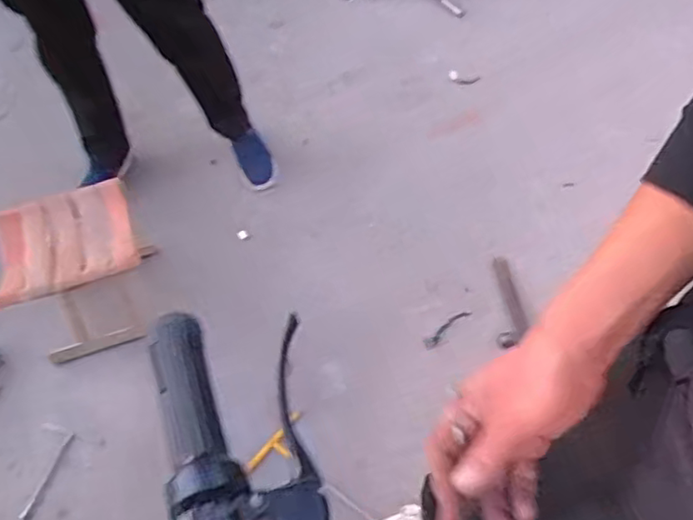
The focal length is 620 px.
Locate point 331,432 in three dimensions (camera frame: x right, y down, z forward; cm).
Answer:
(-3.1, 37.2, 132.8)

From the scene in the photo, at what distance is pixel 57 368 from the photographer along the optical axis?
4.390 feet

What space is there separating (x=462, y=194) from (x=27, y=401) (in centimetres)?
117.2

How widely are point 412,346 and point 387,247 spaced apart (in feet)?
1.082

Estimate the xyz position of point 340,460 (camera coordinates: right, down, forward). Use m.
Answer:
(-0.013, 0.422, 1.299)

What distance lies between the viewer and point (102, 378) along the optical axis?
1336 millimetres

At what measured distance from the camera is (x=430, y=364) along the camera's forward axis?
54.75 inches

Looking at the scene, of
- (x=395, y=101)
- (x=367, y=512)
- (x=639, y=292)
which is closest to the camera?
(x=639, y=292)

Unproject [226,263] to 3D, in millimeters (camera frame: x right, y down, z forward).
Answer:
(-306, 10, 1579)

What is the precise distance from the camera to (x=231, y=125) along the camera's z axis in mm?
1562

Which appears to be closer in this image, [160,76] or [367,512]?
[367,512]

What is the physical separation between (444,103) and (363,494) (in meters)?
1.096

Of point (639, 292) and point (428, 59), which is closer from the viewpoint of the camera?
point (639, 292)

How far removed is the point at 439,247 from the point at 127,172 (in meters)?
0.799

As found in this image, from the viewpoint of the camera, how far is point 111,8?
1285 millimetres

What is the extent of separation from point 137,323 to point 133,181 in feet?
1.115

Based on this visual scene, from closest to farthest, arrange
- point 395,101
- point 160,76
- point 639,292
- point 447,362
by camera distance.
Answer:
point 639,292
point 447,362
point 160,76
point 395,101

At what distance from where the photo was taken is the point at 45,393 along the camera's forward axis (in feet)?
4.305

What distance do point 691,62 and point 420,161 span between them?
90.9 centimetres

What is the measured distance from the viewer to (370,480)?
128.5 cm

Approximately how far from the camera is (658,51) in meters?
1.983

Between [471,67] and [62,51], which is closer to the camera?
[62,51]

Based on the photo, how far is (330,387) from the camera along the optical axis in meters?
1.364
